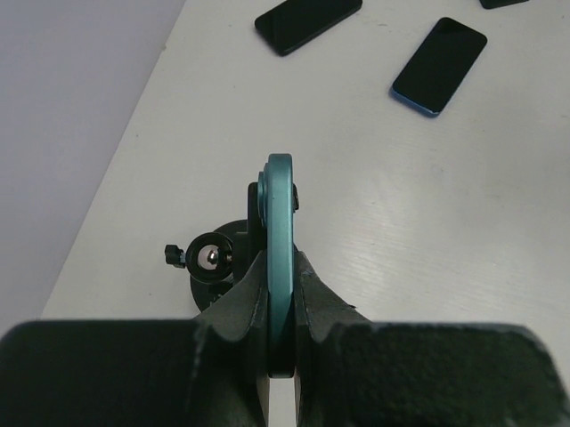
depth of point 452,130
0.432 m

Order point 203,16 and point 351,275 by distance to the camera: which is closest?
point 351,275

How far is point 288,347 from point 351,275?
0.302 m

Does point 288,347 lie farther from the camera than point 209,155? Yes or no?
no

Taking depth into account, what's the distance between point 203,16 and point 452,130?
0.381 m

